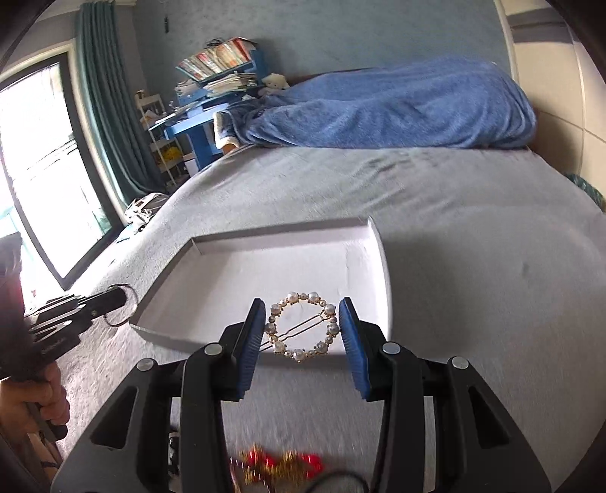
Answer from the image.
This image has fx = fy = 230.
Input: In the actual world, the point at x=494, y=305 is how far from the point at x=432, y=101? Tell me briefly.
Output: Just about 83.8 cm.
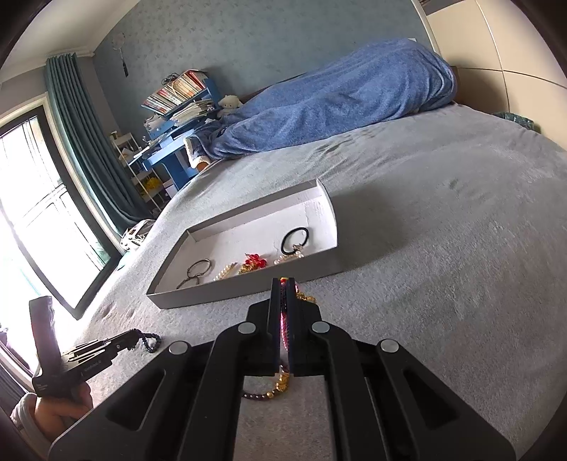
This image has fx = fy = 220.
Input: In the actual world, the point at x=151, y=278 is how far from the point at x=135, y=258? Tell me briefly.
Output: Just about 16.5 cm.
